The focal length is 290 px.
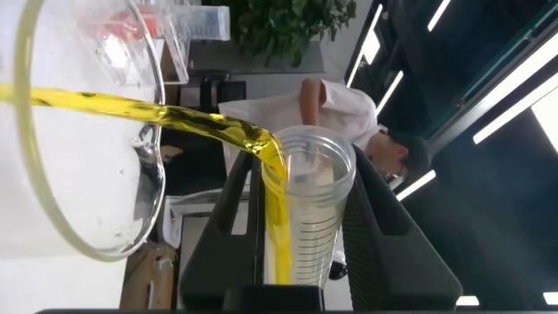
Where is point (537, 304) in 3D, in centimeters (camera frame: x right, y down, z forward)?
(254.0, 145.3, 279.3)

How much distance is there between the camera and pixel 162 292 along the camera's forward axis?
2529 mm

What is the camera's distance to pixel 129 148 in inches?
13.03

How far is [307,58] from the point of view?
10.941 ft

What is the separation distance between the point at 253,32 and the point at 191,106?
1077 mm

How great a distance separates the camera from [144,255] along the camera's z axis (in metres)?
2.118

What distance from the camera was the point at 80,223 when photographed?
23.3 centimetres

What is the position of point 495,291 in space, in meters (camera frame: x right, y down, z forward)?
(2.437, 1.512, 3.187)

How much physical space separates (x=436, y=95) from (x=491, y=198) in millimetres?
1388

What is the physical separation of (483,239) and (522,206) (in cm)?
64.5

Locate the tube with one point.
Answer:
(307,211)

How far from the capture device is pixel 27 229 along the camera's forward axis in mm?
181

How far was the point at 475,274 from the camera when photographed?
3401 mm

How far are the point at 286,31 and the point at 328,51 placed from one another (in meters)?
1.865

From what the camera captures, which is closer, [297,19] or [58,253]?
[58,253]

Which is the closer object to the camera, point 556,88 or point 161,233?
point 161,233

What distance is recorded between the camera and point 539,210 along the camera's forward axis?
8.774 ft

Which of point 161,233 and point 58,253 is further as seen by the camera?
point 161,233
